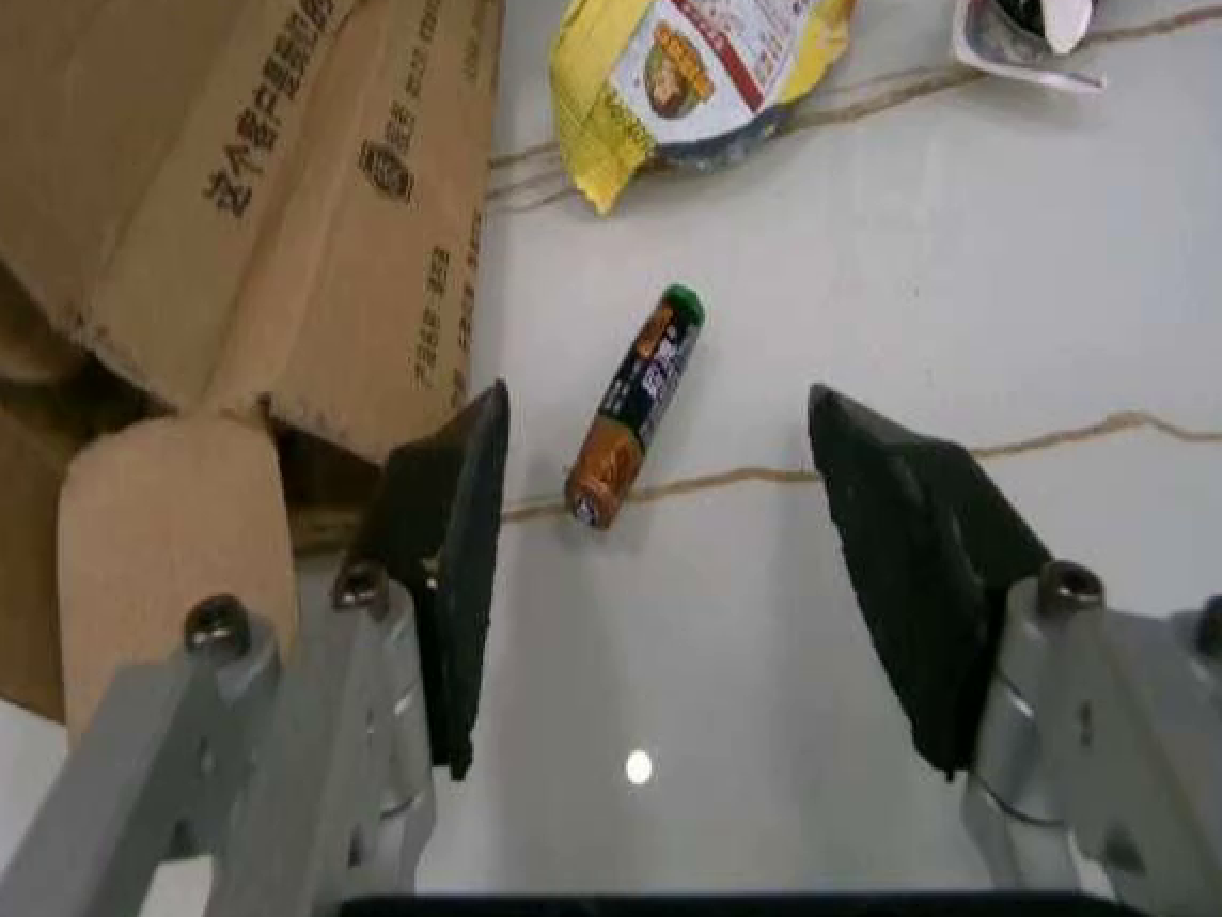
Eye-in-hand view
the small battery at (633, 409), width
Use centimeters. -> roughly 1 centimeter
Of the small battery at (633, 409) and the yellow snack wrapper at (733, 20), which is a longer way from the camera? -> The yellow snack wrapper lies farther out.
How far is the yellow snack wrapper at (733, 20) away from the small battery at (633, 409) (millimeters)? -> I'd say 84 millimeters.
